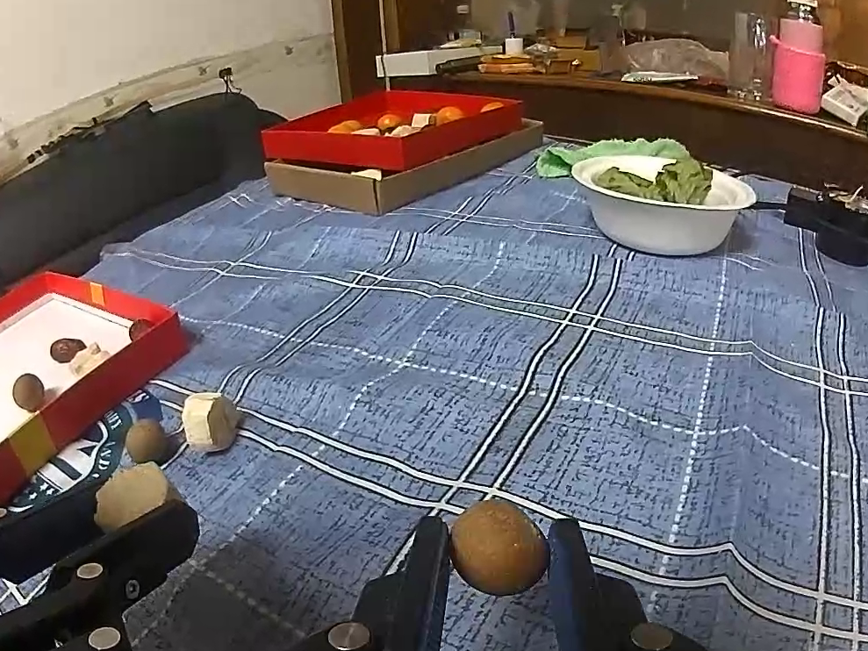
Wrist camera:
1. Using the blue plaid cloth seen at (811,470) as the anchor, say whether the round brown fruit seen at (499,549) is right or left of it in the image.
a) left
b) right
a)
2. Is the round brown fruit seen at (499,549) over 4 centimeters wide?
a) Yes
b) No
b)
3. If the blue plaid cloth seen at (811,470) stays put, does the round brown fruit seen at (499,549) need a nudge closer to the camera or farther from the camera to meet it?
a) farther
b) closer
a)
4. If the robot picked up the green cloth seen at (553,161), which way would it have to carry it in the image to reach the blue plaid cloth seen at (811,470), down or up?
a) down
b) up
a)
